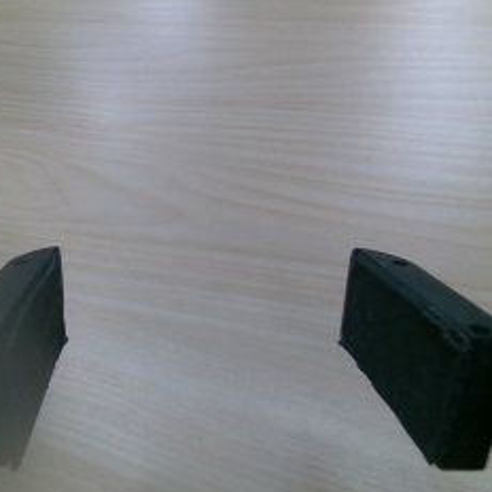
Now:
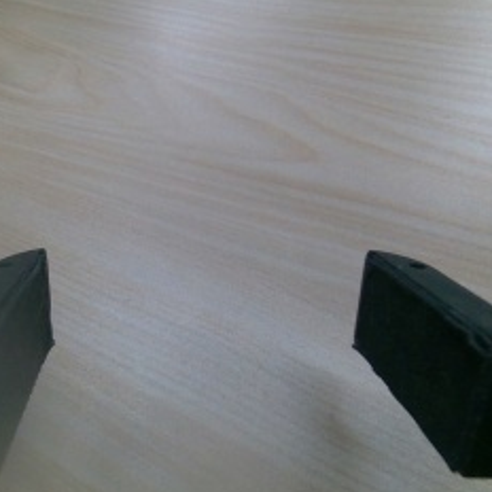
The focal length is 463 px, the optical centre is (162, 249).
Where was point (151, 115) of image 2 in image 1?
[46, 196]
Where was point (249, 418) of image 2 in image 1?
[134, 452]
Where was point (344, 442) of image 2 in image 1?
[213, 458]
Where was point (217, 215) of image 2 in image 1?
[103, 277]
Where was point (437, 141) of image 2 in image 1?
[281, 190]
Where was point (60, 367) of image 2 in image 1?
out of view
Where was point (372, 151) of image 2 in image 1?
[230, 206]
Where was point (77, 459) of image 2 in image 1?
out of view
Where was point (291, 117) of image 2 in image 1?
[164, 185]
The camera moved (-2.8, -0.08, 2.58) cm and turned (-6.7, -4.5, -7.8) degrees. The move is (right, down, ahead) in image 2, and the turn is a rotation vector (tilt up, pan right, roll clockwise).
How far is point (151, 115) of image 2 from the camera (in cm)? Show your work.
Same point in image 1: (46, 196)
Lens distortion: small
Without the rotation = (46, 196) rotated by (6.7, 4.5, 7.8) degrees = (94, 129)
Shift in x = 94 - 151 = -57 px
Pixels from centre = 94 - 162 = -68 px
Depth = (focal length * move right - pixels from centre * move ahead) / shift = (463 * (-2.8) - (-68) * 2.58) / (-57) = (-1296.4 - (-175.44)) / (-57) = -1120.96 / (-57) = 19.7 cm
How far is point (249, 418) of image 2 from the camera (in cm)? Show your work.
Same point in image 1: (134, 452)
Lens distortion: small
Without the rotation = (134, 452) rotated by (6.7, 4.5, 7.8) degrees = (148, 387)
Shift in x = 148 - 249 = -101 px
Pixels from centre = 148 - 162 = -14 px
Depth = (focal length * move right - pixels from centre * move ahead) / shift = (463 * (-2.8) - (-14) * 2.58) / (-101) = (-1296.4 - (-36.12)) / (-101) = -1260.28 / (-101) = 12.5 cm
